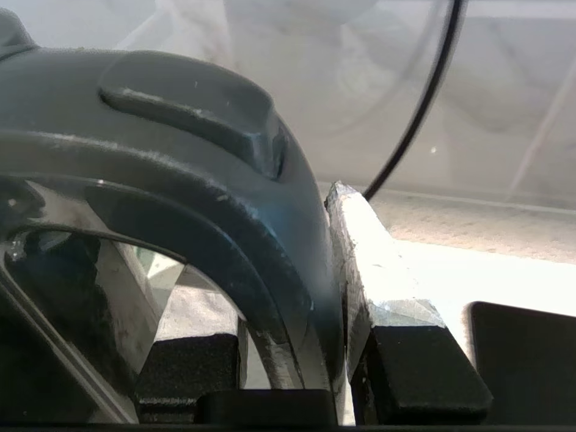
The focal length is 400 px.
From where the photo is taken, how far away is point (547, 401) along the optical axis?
0.267 metres

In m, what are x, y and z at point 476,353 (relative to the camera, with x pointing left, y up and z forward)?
(-0.132, -0.097, 0.290)

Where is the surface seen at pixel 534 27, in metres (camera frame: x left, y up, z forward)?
(-0.146, 0.113, 0.250)

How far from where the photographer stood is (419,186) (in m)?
0.385

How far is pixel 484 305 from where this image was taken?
31.7cm

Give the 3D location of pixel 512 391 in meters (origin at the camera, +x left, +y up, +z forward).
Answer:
(-0.146, -0.115, 0.271)

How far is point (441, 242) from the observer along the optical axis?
36.3cm

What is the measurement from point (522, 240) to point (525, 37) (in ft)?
0.558

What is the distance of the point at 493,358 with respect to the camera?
28.7 centimetres

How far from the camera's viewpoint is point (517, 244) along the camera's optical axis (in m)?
0.351

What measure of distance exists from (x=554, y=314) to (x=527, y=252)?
56 millimetres

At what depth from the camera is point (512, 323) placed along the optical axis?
0.305 metres

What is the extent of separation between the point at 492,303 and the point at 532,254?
6.4 centimetres

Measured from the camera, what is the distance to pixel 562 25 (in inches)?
9.41

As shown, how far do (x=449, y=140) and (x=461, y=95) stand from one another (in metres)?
0.040

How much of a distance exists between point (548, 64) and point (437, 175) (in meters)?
0.127

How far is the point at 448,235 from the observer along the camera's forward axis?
365mm

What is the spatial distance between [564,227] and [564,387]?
0.143 m
